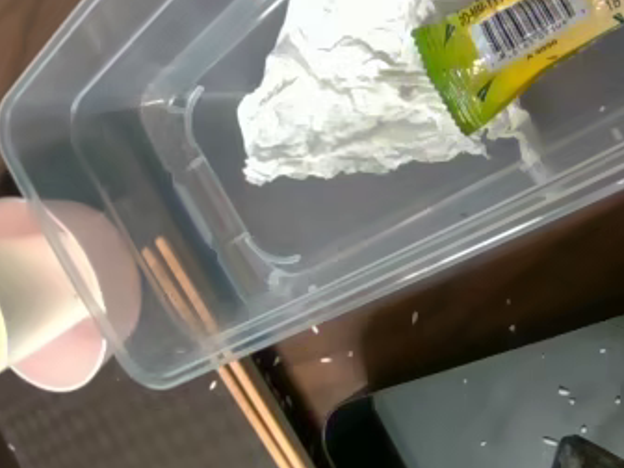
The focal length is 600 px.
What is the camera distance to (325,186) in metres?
0.288

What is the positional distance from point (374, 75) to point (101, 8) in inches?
4.20

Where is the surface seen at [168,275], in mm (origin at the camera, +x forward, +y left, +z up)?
(339, 83, -24)

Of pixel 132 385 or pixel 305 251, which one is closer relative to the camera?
pixel 305 251

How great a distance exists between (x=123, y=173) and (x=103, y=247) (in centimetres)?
5.5

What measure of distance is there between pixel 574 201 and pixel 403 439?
0.144 meters

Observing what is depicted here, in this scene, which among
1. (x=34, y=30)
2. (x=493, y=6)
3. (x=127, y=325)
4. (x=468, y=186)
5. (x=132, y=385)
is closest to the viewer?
(x=493, y=6)

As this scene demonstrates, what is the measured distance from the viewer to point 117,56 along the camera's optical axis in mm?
244

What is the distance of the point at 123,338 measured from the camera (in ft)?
0.764

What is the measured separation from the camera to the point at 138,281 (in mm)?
259

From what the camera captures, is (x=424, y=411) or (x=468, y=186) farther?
(x=424, y=411)

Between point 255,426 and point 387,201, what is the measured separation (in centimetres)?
15.6

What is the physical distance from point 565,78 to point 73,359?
0.304 meters

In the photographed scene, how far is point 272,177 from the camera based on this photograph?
280mm

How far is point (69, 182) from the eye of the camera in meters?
0.249

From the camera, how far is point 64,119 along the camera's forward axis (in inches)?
9.87

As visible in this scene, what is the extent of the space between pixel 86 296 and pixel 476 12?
0.178m

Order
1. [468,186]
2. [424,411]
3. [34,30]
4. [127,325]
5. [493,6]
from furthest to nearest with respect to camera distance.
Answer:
[34,30]
[424,411]
[468,186]
[127,325]
[493,6]

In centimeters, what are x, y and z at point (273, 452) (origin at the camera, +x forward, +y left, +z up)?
(34.0, 2.2, -12.6)

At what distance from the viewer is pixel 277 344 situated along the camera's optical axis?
0.329 meters

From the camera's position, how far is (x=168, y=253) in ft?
1.105

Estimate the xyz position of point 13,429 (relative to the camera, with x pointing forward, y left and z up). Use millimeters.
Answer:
(459, 243, -160)

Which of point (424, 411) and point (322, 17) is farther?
point (424, 411)
